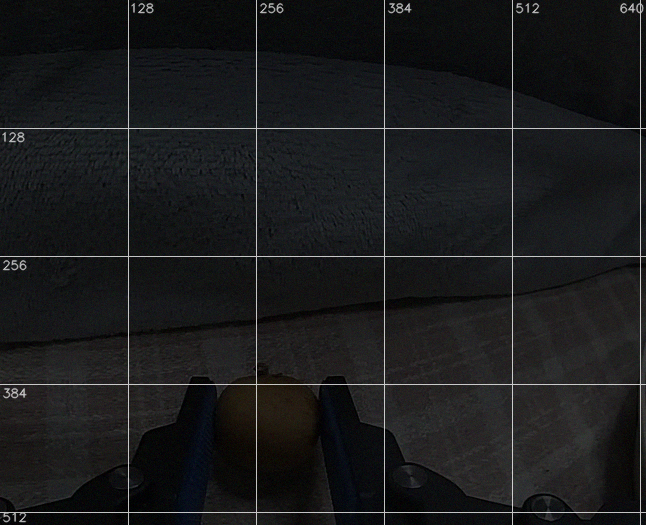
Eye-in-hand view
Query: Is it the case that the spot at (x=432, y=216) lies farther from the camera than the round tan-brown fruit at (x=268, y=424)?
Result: yes
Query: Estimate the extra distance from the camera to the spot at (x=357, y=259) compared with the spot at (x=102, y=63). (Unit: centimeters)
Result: 3.9
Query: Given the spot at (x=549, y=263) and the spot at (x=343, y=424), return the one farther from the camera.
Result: spot at (x=549, y=263)
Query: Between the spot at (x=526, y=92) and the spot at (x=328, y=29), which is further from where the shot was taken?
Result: spot at (x=526, y=92)
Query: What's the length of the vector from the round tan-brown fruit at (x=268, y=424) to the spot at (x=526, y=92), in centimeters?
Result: 18.2
